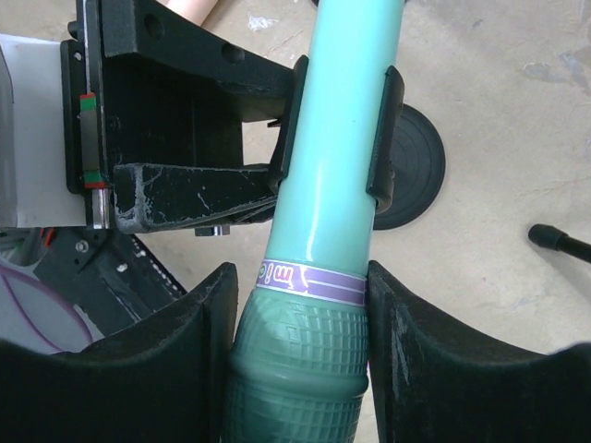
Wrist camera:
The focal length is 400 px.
Input: Reading this image like a line of English text, which would you reach first, the teal plastic toy microphone seen at <297, 365> or the black metal tripod pole seen at <545, 234>?
(A) the teal plastic toy microphone (B) the black metal tripod pole
Output: A
Input: If the teal plastic toy microphone seen at <297, 365> were pushed toward the right edge of the photo, would it get horizontally farther from the black metal tripod pole seen at <545, 234>?
(A) no (B) yes
Output: A
Input: Suppose someone insists the black metal tripod pole seen at <545, 234> is not closer to the camera than the teal plastic toy microphone seen at <297, 365>. Are they wrong or right?
(A) wrong (B) right
Output: B
Input: If depth keying removed only the more distant of the teal plastic toy microphone seen at <297, 365> and the black metal tripod pole seen at <545, 234>, would the black metal tripod pole seen at <545, 234> disappear from the picture?
(A) yes (B) no
Output: A
